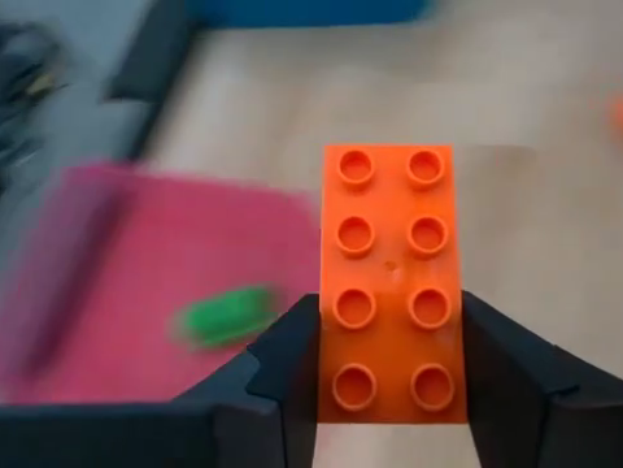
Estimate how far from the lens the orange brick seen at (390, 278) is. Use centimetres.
It's about 9.2 centimeters away.
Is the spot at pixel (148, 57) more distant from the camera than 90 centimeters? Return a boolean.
false
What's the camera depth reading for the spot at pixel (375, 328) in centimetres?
It's roughly 8.9 centimeters from the lens.
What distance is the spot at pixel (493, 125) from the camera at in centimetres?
It's 28.8 centimeters away.
